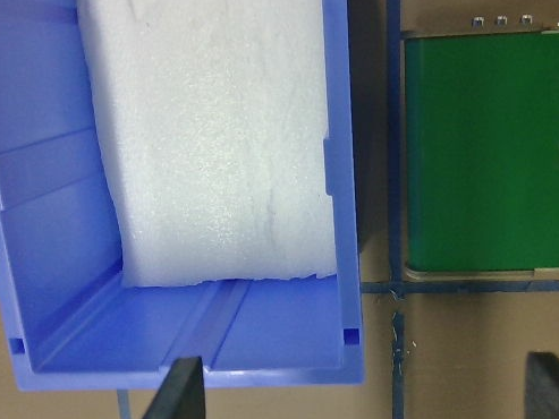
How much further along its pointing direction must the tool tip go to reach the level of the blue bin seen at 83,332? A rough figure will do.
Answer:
Roughly 7 in ahead of the tips.
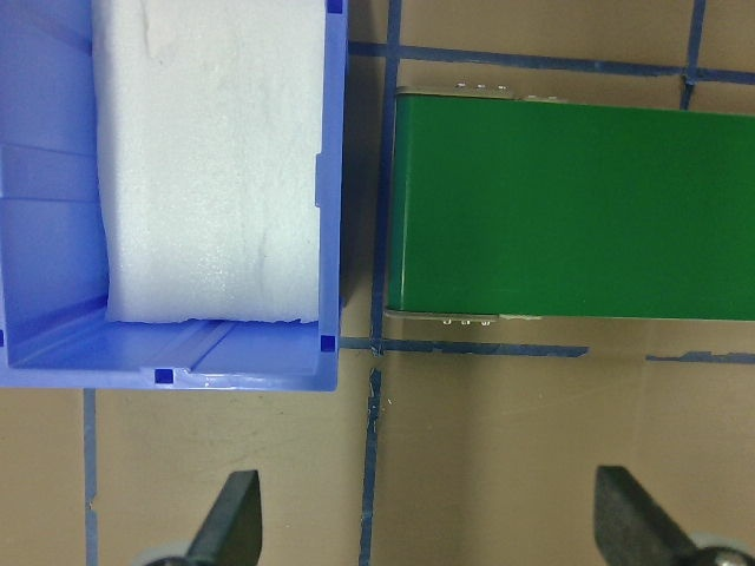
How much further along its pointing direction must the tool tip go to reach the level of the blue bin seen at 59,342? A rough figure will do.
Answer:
Roughly 8 in ahead of the tips.
